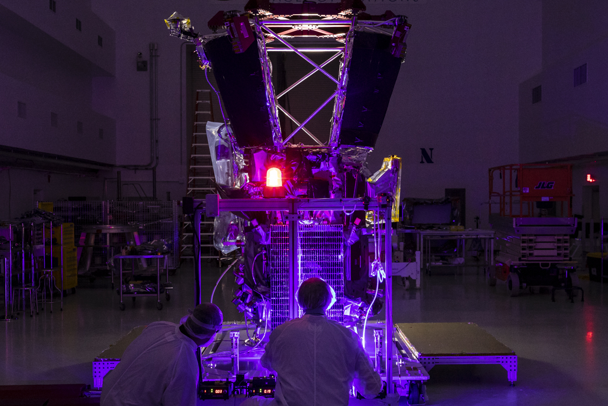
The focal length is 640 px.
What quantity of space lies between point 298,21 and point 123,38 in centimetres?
1527

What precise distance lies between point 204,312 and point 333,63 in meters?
13.1

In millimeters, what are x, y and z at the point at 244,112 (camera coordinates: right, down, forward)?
(-465, -708, 5071)

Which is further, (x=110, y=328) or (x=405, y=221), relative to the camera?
(x=405, y=221)

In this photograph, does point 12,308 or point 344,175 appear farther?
point 12,308

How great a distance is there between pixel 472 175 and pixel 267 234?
47.9 feet

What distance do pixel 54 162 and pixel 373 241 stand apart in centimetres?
1155

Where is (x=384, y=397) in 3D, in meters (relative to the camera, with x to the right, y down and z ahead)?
(0.51, 1.23, 4.03)

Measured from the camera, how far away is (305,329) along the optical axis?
11.8ft

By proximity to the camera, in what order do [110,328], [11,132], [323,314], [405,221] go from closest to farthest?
[323,314]
[110,328]
[11,132]
[405,221]

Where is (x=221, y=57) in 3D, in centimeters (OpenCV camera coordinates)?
(-61, -109, 486)

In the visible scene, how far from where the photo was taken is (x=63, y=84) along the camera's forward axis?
16987mm

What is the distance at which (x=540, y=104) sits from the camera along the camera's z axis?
17309 millimetres

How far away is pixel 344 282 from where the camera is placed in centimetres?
526

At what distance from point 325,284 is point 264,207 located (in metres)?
0.91

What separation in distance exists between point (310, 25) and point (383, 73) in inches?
26.4

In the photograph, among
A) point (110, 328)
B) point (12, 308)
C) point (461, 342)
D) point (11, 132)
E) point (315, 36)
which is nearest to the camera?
point (315, 36)

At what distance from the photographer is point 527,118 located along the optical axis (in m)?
18.2

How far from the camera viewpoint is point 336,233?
208 inches

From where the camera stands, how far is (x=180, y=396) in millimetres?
3610

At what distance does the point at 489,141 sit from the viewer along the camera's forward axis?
1893 centimetres

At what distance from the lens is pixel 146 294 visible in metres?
10.4

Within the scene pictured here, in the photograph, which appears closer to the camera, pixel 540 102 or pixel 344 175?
pixel 344 175
